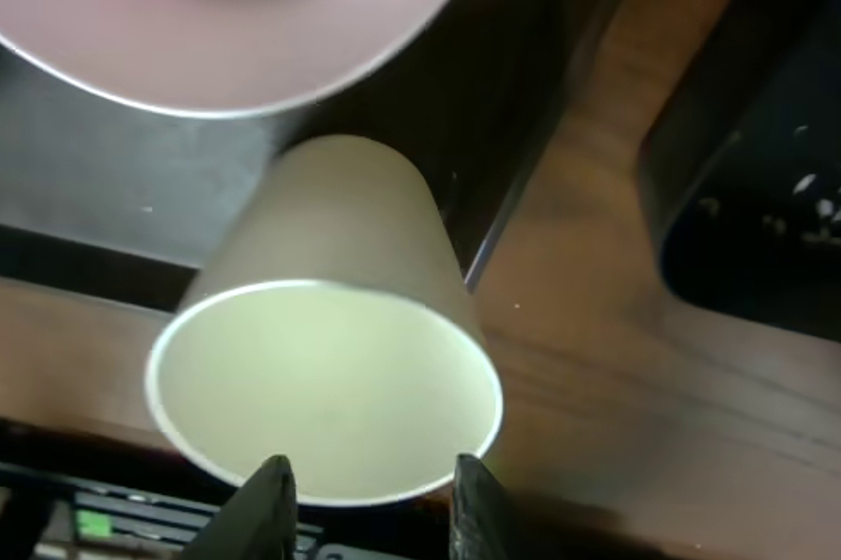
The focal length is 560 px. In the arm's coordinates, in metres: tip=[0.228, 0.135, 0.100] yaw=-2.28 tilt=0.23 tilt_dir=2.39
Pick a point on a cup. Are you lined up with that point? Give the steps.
Cup: at (329, 364)
Spot straight below the gripper: (371, 197)
Offset right in the image ≈ -0.013 m
Offset up in the image ≈ -0.036 m
Image right, in the arm's axes = (cos(yaw), sin(yaw)) = (cos(-2.28), sin(-2.28)) = (-0.651, -0.759)
Image up, in the arm's axes = (-sin(yaw), cos(yaw)) = (0.759, -0.651)
Move = offset right × image right + offset up × image up = -0.013 × (-0.651, -0.759) + (-0.036) × (0.759, -0.651) = (-0.019, 0.033) m
Target = tip + move = (0.228, 0.135) + (-0.019, 0.033) = (0.209, 0.168) m
Distance to move = √((-0.019)² + 0.033²) = 0.038 m
Lined up (within 0.02 m)? 0.038 ≥ 0.02, so no
